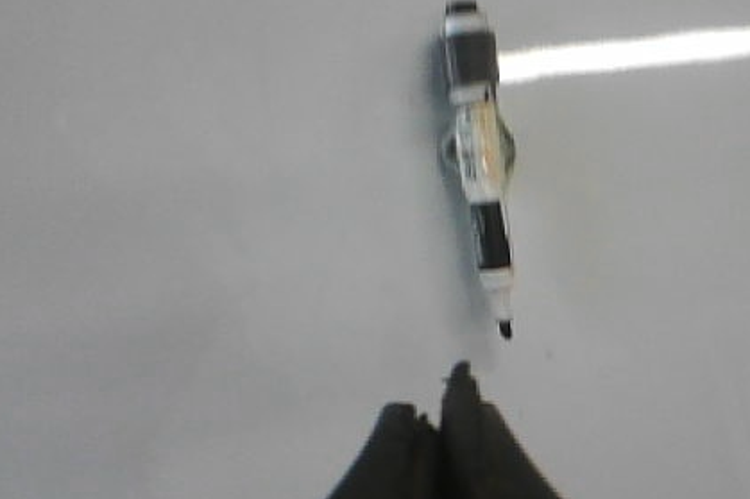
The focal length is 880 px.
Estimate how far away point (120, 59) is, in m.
0.358
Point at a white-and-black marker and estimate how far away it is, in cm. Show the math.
Location: (480, 143)
Edges: (476, 5), (480, 279)
Apparent span = sqrt((480 - 476)^2 + (279 - 5)^2) = 274 px
Real span: about 10.7 cm
Distance from the camera = focal length * real span / apparent span = 880 * 10.7 / 274 = 34.4 cm
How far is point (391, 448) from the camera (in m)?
0.110
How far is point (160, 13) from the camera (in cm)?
35.6
